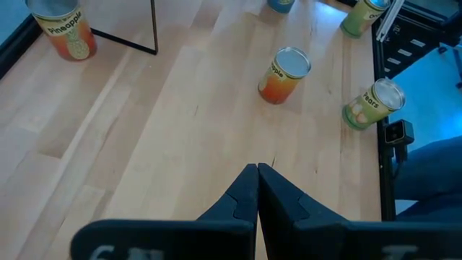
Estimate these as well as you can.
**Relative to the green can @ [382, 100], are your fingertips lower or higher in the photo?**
The fingertips are lower in the photo.

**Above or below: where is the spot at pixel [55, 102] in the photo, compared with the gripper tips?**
In the photo, the spot at pixel [55, 102] is above the gripper tips.

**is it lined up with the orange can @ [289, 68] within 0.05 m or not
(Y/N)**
N

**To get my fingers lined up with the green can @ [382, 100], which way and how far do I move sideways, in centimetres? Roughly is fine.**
To line the gripper up with the green can @ [382, 100], it needs to move 27 cm right.

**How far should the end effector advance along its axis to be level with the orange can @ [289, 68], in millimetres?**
The remaining forward travel before the fingers are even with the orange can @ [289, 68] is 323 mm.

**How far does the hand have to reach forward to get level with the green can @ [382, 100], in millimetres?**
Along where the gripper points, the separation between its tips and the green can @ [382, 100] is 326 mm.

